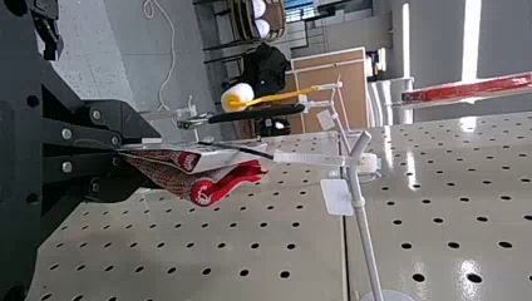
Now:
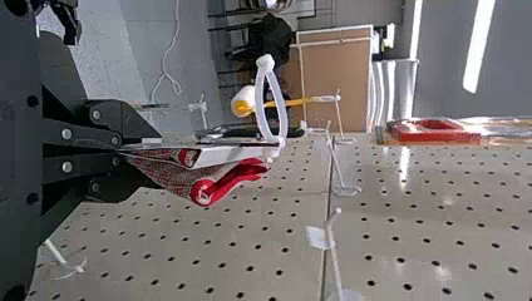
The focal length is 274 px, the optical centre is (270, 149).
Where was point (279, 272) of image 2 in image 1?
[284, 274]
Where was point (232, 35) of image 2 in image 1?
[228, 67]
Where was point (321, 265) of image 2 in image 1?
[343, 257]
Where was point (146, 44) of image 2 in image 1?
[142, 77]
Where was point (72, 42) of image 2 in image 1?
[52, 56]
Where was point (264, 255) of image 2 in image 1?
[264, 254]
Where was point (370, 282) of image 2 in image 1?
[417, 277]
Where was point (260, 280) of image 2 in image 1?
[261, 284]
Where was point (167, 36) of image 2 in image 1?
[163, 69]
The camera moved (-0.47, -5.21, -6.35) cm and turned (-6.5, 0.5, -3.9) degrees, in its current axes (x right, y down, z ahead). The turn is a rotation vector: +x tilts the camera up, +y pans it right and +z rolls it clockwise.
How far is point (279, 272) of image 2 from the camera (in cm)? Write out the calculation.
Match in image 1: (284, 274)
Lens distortion: small
Corrected for the turn = (284, 274) rotated by (6.5, -0.5, 3.9) degrees = (274, 239)
Parallax in y = 239 − 272 = -33 px
Pixels from centre = 239 − 149 = 90 px
Depth = (focal length × move down − pixels from centre × move ahead) / parallax = (274 × (-5.21) − 90 × (-6.35)) / (-33) = (-1427.54 − (-571.5)) / (-33) = -856.04 / (-33) = 25.9 cm
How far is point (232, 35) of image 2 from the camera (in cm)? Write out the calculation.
Match in image 1: (228, 67)
Lens distortion: small
Corrected for the turn = (228, 67) rotated by (6.5, -0.5, 3.9) degrees = (231, 29)
Parallax in y = 29 − 35 = -6 px, too small to triangulate
Depth by eye ≈ 355.6 cm
